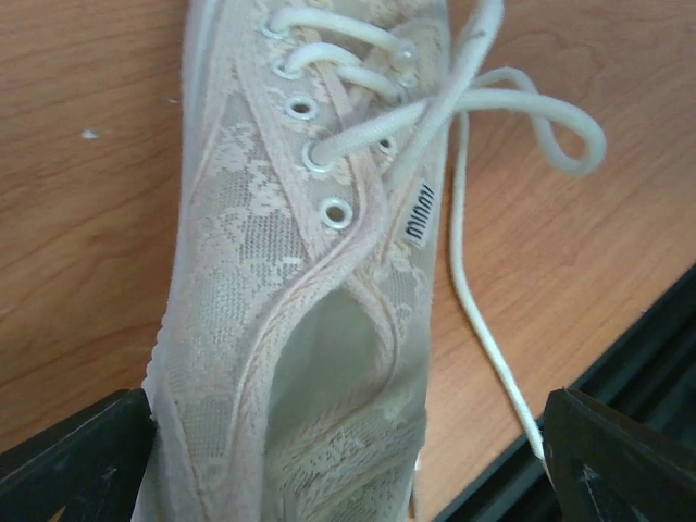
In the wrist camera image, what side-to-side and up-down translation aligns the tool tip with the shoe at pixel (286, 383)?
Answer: Left by 0.013 meters and up by 0.008 meters
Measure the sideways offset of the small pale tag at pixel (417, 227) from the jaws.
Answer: Right by 0.019 meters
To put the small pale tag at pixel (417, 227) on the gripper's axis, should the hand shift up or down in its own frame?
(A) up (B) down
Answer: (A)
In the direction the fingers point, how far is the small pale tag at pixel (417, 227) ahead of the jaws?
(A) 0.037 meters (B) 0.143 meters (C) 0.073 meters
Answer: (A)
